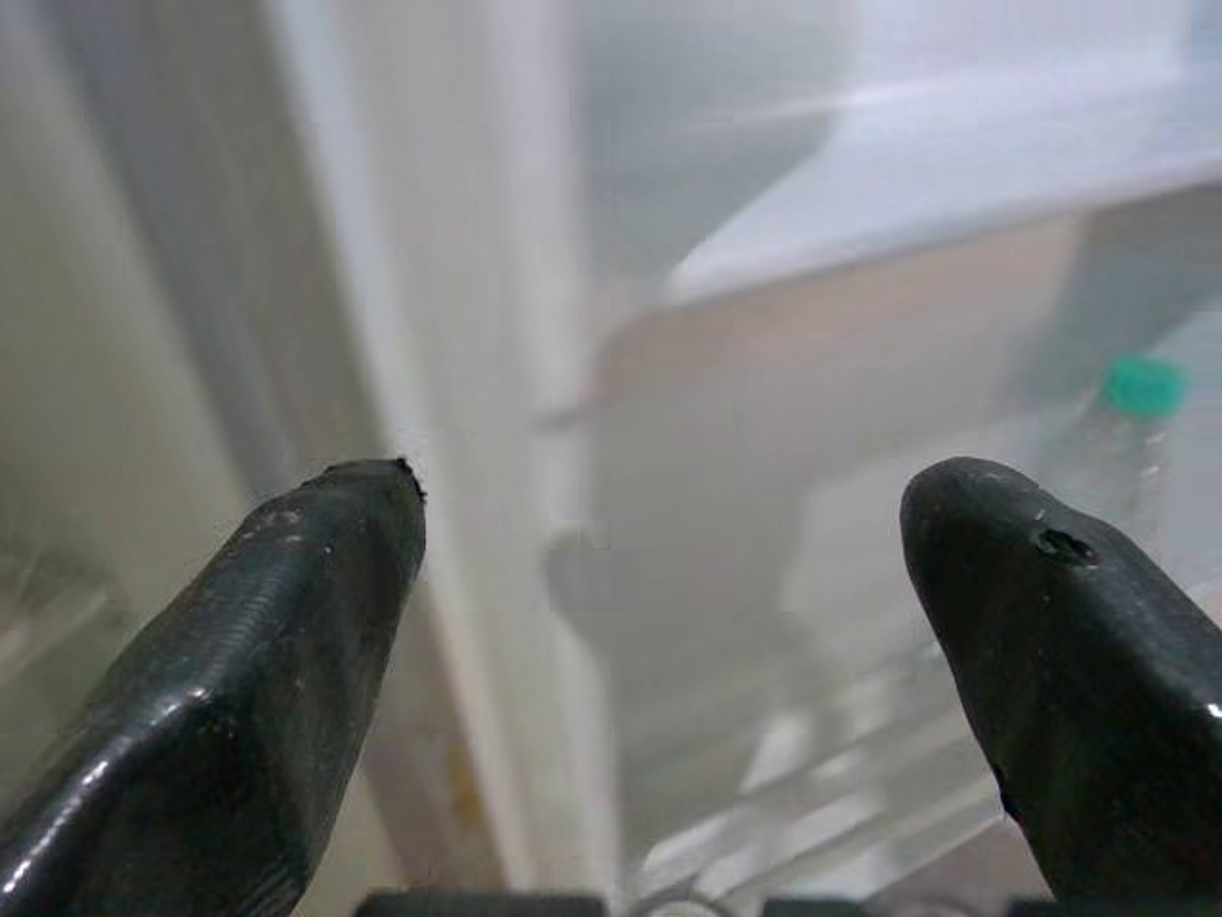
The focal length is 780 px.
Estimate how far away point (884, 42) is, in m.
0.213
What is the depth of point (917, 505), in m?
0.099
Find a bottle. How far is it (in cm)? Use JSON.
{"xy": [1089, 459], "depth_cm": 36.7}
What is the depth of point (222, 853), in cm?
6.1
